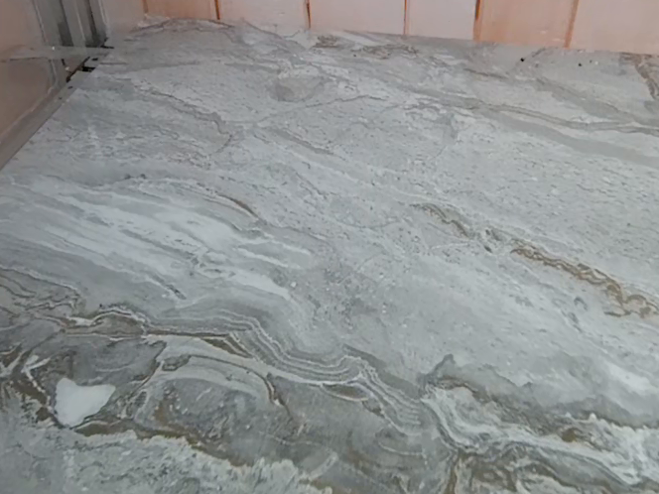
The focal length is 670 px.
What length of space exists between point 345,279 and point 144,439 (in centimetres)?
9.8

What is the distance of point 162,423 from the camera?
24.5 centimetres

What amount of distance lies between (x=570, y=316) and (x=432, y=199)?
0.294 ft

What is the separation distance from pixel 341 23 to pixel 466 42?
3.60 inches

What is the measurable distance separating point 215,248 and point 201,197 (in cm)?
3.6

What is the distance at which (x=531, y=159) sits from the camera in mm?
350

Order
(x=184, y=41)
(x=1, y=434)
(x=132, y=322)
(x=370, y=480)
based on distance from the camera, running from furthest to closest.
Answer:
(x=184, y=41), (x=132, y=322), (x=1, y=434), (x=370, y=480)

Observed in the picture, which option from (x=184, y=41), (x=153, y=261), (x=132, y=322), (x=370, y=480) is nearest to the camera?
(x=370, y=480)

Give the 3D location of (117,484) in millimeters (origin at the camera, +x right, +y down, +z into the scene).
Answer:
(-67, 71, 230)

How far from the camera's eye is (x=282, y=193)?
33.5 centimetres

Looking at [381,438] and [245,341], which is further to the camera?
[245,341]

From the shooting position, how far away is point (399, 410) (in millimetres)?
243

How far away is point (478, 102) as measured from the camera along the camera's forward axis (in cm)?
39.2

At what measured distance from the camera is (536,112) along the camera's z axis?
383 mm

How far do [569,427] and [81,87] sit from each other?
0.331 meters

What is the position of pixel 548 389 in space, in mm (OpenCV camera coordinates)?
(82, 49, 246)

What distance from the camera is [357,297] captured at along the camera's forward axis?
284 mm

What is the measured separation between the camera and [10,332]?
27.9cm

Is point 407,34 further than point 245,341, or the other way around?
point 407,34

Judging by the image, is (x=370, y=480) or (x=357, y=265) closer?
(x=370, y=480)

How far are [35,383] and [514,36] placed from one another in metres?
0.358

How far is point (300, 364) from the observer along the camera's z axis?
26.0 cm

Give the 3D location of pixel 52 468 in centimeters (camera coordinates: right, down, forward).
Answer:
(-8.9, 6.7, 23.5)
